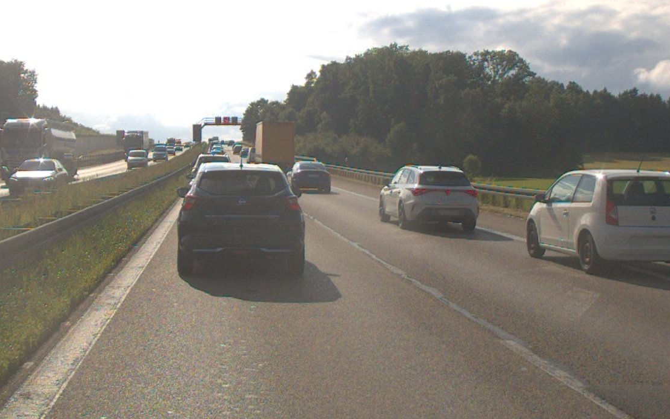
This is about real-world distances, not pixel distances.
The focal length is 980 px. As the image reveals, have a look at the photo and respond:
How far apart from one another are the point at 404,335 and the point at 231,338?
1.54 meters

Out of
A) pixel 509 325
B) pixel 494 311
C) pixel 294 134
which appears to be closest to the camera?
pixel 509 325

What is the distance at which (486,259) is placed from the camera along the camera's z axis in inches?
632

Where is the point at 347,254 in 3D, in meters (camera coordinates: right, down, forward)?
(0.20, 0.71, 16.41)

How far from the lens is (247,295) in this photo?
36.7ft

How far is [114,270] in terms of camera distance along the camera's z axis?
532 inches

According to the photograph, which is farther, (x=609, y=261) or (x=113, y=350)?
(x=609, y=261)

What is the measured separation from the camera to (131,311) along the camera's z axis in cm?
994

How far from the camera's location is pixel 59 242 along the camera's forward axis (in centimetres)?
1258

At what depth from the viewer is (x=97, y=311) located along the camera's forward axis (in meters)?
9.80

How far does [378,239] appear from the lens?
64.5 ft

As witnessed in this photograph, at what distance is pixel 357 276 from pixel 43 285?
4986 millimetres

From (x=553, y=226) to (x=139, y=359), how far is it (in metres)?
10.0

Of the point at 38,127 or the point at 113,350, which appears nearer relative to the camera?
the point at 113,350

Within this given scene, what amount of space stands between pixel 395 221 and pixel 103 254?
12.3m

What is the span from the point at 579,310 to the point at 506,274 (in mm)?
3344

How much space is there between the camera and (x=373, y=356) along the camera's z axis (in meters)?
7.87

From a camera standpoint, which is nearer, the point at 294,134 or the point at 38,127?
the point at 38,127

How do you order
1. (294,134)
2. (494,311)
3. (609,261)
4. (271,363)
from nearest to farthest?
(271,363), (494,311), (609,261), (294,134)

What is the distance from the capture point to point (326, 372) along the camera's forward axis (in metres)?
7.30

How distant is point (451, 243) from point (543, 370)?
11.6 metres

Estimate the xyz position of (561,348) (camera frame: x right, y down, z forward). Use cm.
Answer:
(190, 112, 850)

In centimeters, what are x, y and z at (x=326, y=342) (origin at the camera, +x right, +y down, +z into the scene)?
(-8, 108, 840)
